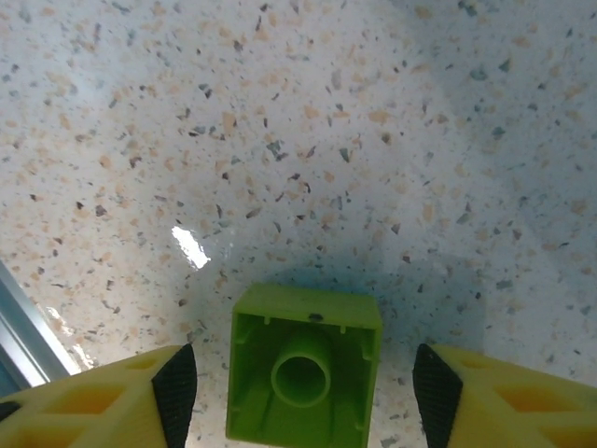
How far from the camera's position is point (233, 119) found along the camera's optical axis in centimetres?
9.5

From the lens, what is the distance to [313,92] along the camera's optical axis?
0.301 feet

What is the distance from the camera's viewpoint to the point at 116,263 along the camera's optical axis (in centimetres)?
10.4

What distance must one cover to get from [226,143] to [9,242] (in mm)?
73

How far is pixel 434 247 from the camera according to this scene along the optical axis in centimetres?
9.3

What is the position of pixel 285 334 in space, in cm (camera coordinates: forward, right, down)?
(9.3, -0.4, 2.7)

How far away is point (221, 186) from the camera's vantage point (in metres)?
0.098

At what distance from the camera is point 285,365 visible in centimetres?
8.7

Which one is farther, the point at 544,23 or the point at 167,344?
the point at 167,344

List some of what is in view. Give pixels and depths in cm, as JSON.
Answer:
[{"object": "light green lego", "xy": [303, 378], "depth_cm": 8.6}]

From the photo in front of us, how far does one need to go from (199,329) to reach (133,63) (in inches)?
2.93

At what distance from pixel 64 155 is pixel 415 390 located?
0.374ft

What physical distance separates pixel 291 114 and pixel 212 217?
0.034 meters

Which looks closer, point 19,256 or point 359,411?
point 359,411

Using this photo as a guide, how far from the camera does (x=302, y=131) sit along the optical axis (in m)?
0.093

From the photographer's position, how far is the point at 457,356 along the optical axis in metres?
0.080

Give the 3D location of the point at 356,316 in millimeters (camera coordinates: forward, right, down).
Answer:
(79, 12, 19)
